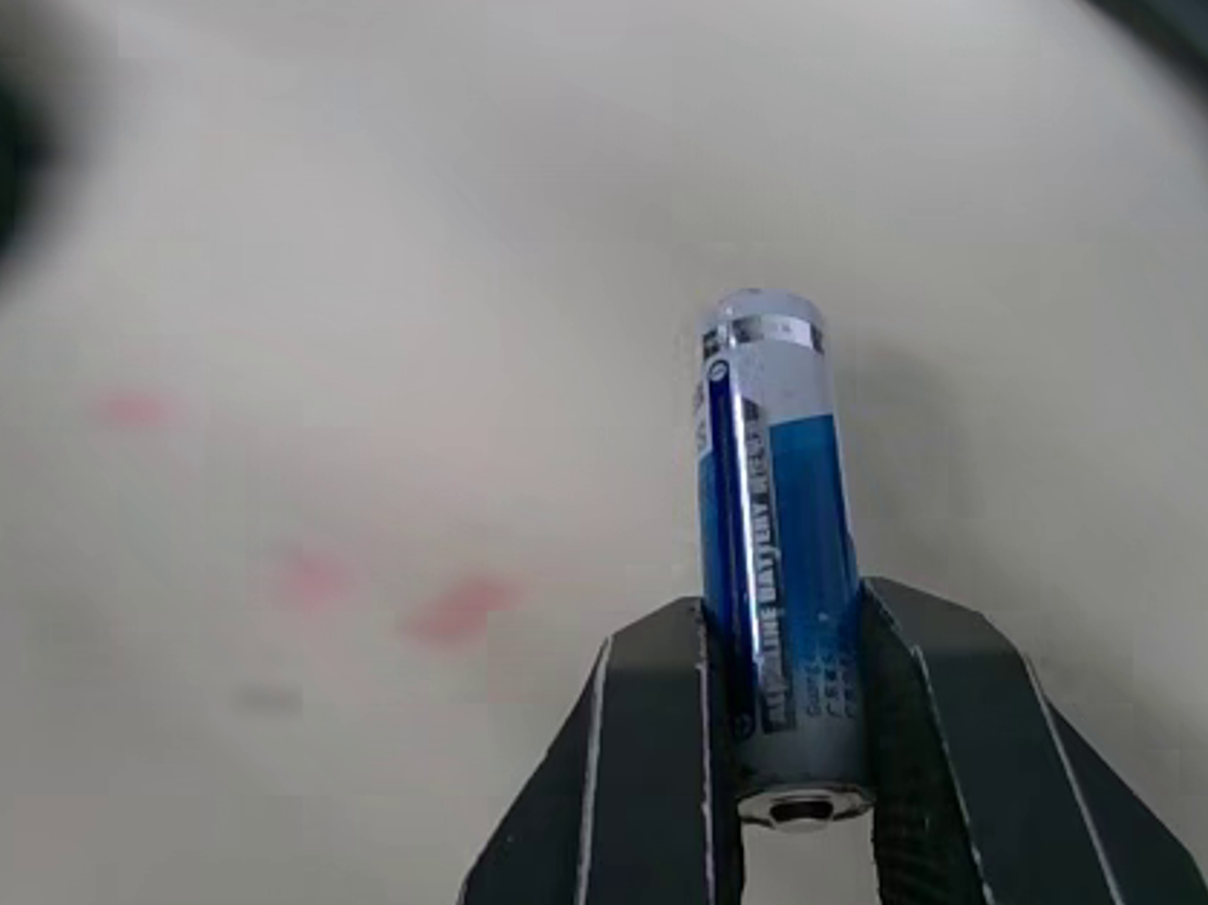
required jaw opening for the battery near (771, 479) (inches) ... 0.5
